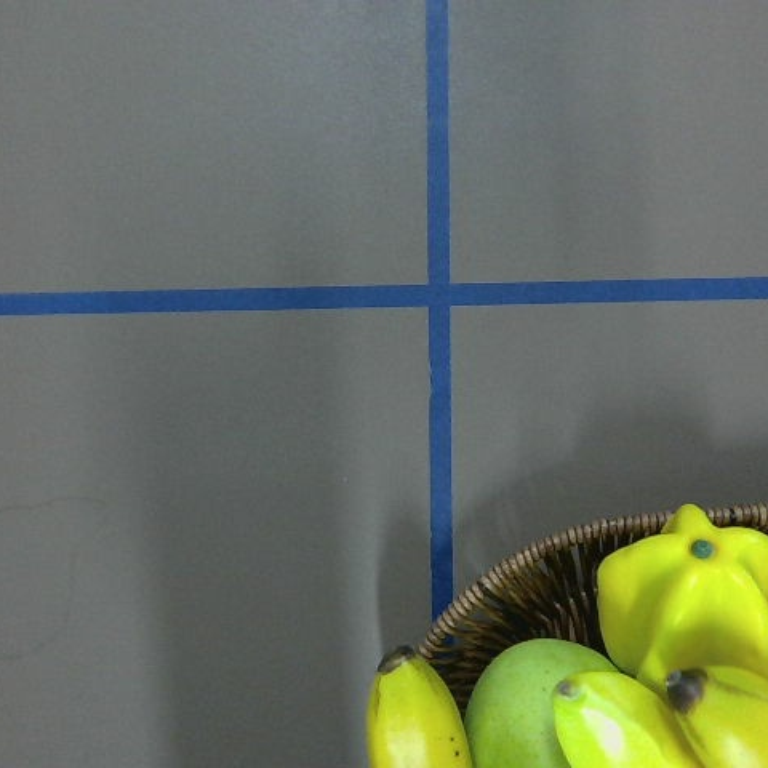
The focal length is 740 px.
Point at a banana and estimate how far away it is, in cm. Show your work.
Pixel: (413, 719)
Endpoints: (368, 707), (456, 707)
Span in pixels = 456 − 368 = 88 px
Actual span ≈ 3.2 cm
Distance from the camera = focal length × actual span / span in pixels = 740 × 3.2 / 88 = 26.9 cm
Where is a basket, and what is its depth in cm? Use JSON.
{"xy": [538, 592], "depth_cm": 30.8}
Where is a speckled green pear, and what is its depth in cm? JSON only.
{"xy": [509, 716], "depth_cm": 27.4}
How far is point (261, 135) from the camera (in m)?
0.335
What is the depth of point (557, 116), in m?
0.334
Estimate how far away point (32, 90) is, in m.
0.336
